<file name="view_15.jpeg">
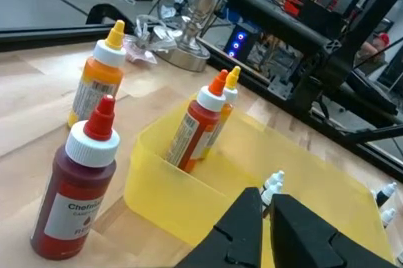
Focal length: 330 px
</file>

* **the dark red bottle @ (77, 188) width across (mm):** 34
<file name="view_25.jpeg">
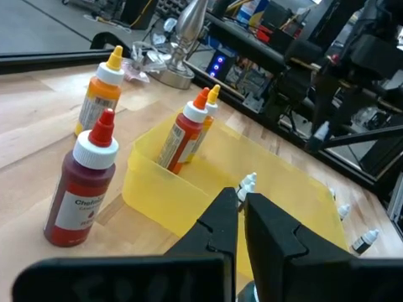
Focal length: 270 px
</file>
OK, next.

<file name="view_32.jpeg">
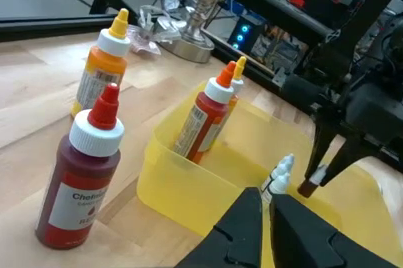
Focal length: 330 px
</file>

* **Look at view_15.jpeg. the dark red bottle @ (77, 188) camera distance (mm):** 193
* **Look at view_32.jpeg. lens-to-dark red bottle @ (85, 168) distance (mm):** 188
